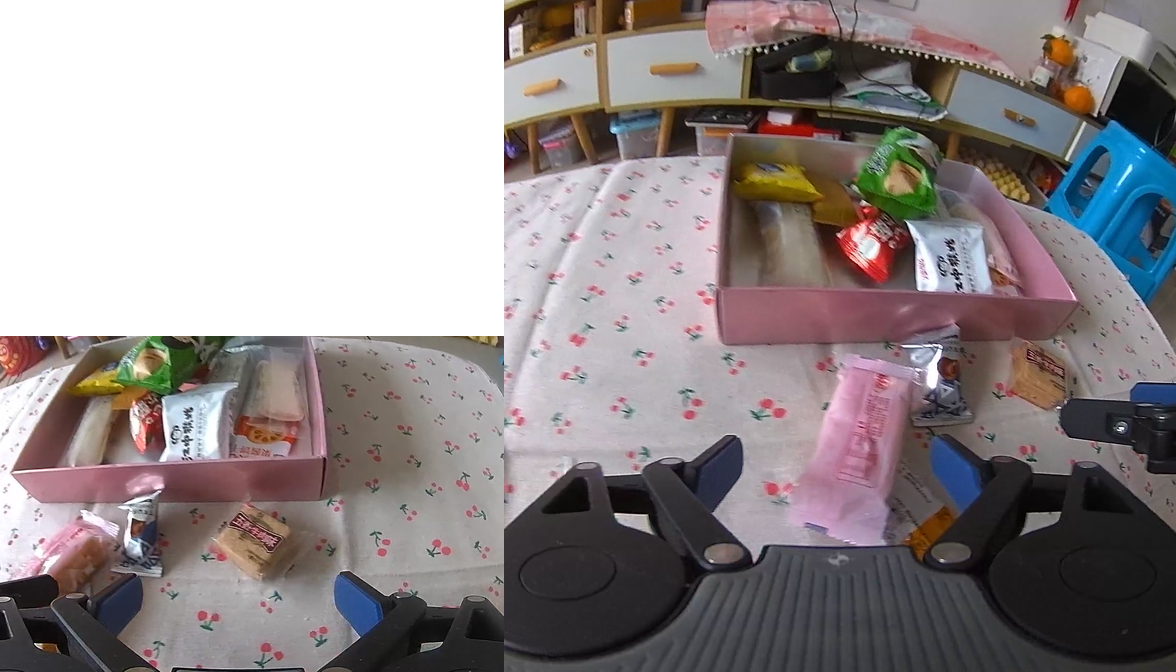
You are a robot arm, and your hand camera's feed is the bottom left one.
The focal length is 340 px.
1. Give your best guess for how wide the tan cracker pack at (255,539) is.
approximately 46 millimeters
2. How far away does the tan cracker pack at (255,539) sit from the point where this was shot?
approximately 198 millimeters
